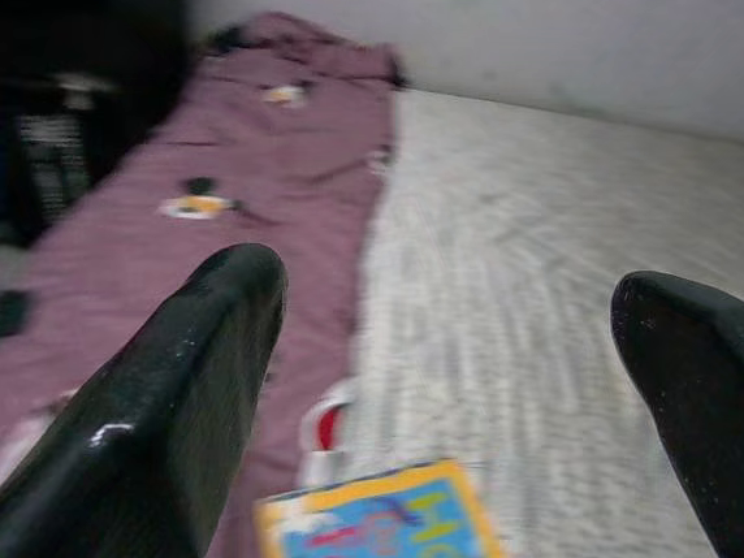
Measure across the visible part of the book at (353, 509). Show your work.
Actual size ≈ 19.6 cm
Edges: (259, 509), (484, 509)
Size in pixels = 484 - 259 = 225 px
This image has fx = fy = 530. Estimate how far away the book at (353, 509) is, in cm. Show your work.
Distance from the camera = focal length × actual size / size in pixels = 530 × 19.6 / 225 = 46.2 cm
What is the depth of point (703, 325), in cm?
7.3
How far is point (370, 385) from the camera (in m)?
0.577
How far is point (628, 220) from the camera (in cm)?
99.5
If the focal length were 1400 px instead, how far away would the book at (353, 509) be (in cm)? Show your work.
Distance from the camera = focal length × actual size / size in pixels = 1400 × 19.6 / 225 = 122.0 cm
